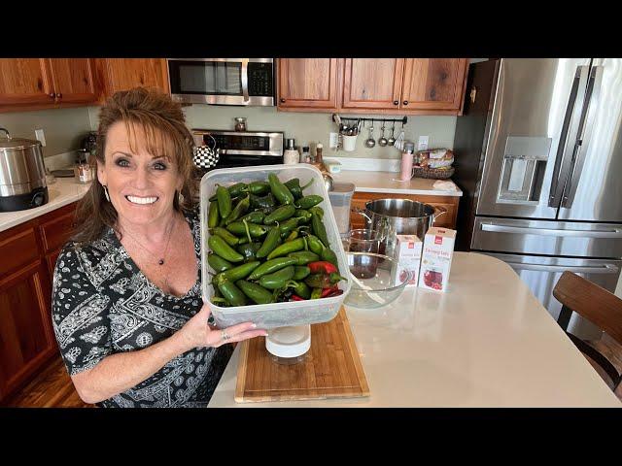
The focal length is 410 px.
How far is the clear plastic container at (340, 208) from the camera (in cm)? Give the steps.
Edge pixels: (346, 182), (341, 235)
Actual size ≈ 28.4 cm
Size in the image = √((346 - 341)² + (235 - 182)²) = 53 px
Distance = focal length · actual size / size in the image = 410 · 28.4 / 53 = 219.7 cm
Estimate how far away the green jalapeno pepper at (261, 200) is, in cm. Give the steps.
Edge pixels: (250, 202), (276, 201)
Actual size ≈ 7.0 cm
Size in the image = √((276 - 250)² + (202 - 201)²) = 26 px
Distance = focal length · actual size / size in the image = 410 · 7.0 / 26 = 110.4 cm
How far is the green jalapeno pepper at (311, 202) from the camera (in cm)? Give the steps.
Edge pixels: (296, 205), (322, 197)
Actual size ≈ 7.4 cm
Size in the image = √((322 - 296)² + (205 - 197)²) = 27 px
Distance = focal length · actual size / size in the image = 410 · 7.4 / 27 = 112.4 cm
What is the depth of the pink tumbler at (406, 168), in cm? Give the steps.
Edge pixels: (407, 152), (405, 181)
Actual size ≈ 23.7 cm
Size in the image = √((407 - 405)² + (181 - 152)²) = 29 px
Distance = focal length · actual size / size in the image = 410 · 23.7 / 29 = 335.1 cm
